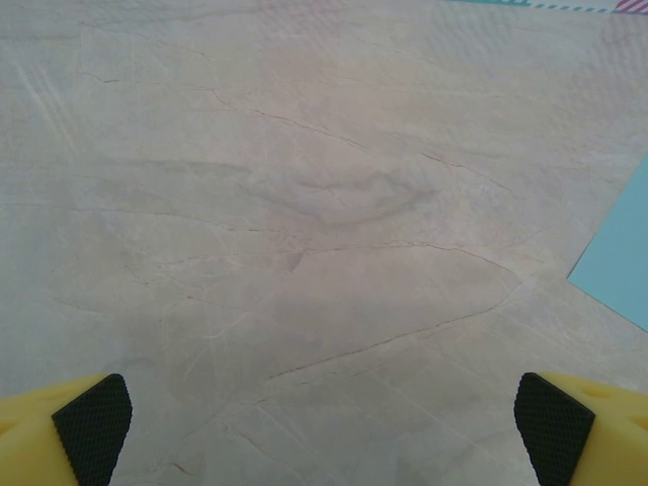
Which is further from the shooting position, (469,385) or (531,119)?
(531,119)

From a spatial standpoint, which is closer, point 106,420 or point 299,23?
point 106,420

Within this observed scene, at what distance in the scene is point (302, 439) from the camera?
0.135 metres

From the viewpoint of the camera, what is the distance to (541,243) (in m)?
0.192

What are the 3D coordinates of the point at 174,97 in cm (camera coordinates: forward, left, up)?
(23.9, 8.7, 8.9)

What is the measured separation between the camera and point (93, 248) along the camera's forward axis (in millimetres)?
174

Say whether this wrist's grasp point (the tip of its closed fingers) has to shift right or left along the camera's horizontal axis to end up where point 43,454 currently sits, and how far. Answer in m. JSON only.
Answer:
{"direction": "left", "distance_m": 0.047}

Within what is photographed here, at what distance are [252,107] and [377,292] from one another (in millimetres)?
139

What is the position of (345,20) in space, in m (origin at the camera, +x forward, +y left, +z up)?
(0.309, -0.022, 0.175)

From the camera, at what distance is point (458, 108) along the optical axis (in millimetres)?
252

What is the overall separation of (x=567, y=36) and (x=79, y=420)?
404mm

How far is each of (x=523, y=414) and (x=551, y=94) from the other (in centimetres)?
25.5

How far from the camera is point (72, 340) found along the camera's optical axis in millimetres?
150

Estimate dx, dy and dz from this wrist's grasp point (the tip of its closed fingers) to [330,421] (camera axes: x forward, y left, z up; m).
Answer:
(0.046, -0.004, -0.027)

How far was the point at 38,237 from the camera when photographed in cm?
17.6

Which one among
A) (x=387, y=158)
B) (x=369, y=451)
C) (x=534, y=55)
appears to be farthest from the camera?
(x=534, y=55)

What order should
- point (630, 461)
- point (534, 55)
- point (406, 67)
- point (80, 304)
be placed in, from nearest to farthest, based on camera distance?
point (630, 461)
point (80, 304)
point (406, 67)
point (534, 55)

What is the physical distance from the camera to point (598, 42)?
318mm

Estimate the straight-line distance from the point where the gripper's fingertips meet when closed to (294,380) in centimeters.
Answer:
5.7

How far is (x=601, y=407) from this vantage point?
0.070 m

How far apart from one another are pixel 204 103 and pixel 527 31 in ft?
0.880

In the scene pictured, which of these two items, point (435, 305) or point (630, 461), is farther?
point (435, 305)

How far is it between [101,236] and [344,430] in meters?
0.133

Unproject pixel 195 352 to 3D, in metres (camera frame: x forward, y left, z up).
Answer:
(0.150, 0.046, -0.041)

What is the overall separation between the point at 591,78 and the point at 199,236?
0.297 meters

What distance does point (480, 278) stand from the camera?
178 mm

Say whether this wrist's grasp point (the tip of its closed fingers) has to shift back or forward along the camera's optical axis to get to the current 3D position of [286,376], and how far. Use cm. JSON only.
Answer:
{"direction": "forward", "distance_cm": 5.5}
